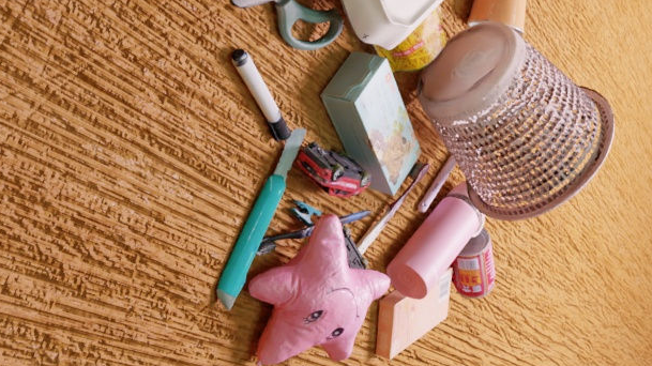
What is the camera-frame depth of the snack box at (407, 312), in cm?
137.8
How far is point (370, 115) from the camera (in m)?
1.135
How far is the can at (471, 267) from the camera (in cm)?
145.5
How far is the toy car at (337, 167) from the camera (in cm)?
110.9
